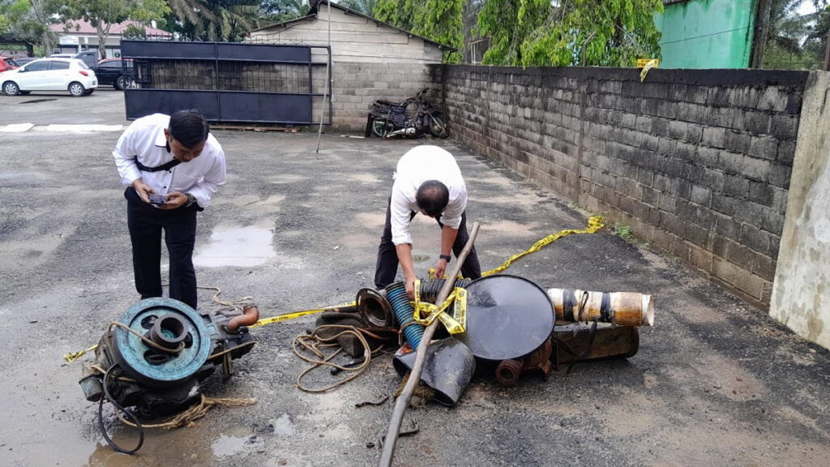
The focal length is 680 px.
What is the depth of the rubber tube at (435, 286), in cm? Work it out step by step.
Edges: (417, 285), (470, 283)
Physical size ≈ 32.4 cm
Apparent size = sqrt((470 - 417)^2 + (285 - 283)^2) = 53 px
Distance = focal length * physical size / apparent size = 680 * 32.4 / 53 = 415.7 cm
